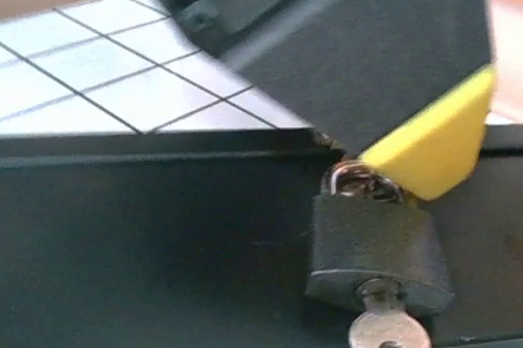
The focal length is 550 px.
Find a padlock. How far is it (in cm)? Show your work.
Location: (372, 235)
Opposite edges: (313, 232), (438, 242)
Span in pixels = sqrt((438 - 313)**2 + (242 - 232)**2) = 125 px
Physical span ~ 3.2 cm
Distance = focal length * physical span / span in pixels = 550 * 3.2 / 125 = 14.1 cm
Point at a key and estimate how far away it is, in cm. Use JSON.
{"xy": [384, 322], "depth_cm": 11.6}
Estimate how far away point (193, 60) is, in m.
0.614
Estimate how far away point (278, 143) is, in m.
0.173
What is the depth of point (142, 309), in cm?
12.3
